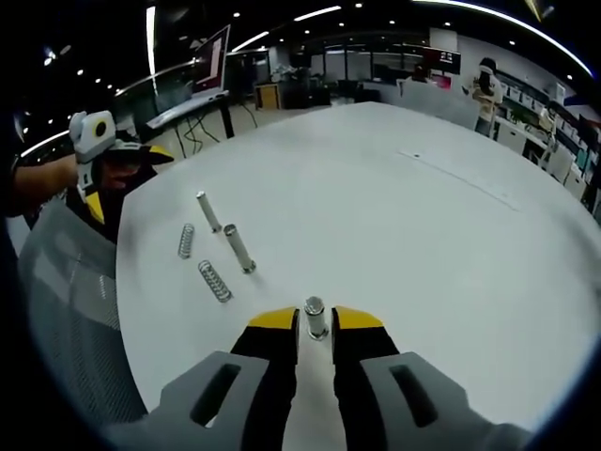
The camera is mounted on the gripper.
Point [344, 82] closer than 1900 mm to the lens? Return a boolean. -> False
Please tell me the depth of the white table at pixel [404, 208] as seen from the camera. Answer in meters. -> Approximately 0.251 m.
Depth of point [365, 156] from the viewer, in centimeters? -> Approximately 37.9 cm.
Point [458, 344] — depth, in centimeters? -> Approximately 11.2 cm.
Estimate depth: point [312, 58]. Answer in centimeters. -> Approximately 372.7 cm.
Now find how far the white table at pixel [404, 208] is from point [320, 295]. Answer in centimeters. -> Approximately 16.8 cm.
